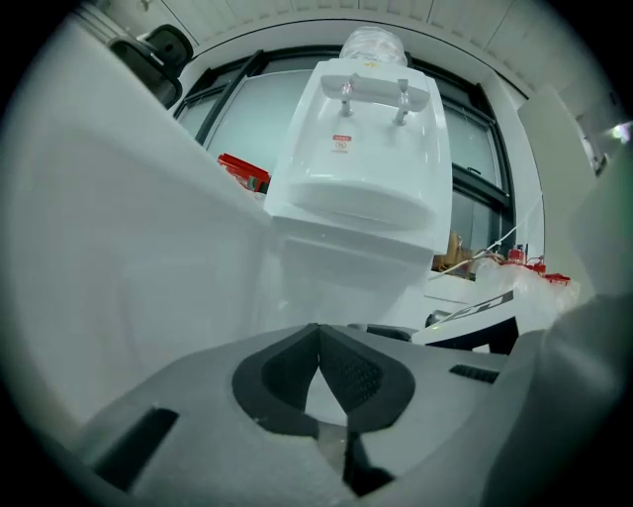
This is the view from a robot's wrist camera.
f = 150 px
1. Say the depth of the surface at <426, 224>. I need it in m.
0.181 m
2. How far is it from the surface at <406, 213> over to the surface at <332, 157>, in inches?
6.2 in
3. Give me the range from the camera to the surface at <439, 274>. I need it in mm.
440 mm
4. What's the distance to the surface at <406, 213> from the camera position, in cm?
17.7 cm
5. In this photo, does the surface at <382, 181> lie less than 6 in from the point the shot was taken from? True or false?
False
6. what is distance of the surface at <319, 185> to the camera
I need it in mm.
186 mm
